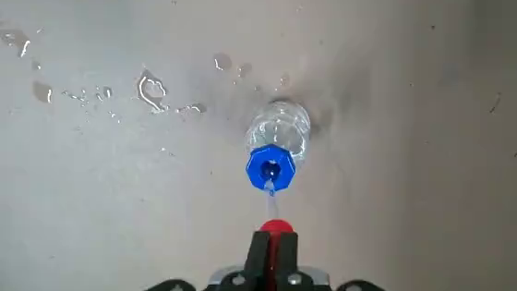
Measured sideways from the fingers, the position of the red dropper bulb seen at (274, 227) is 0.1 centimetres left.
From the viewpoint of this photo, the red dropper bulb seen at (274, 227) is 15.6 centimetres away.
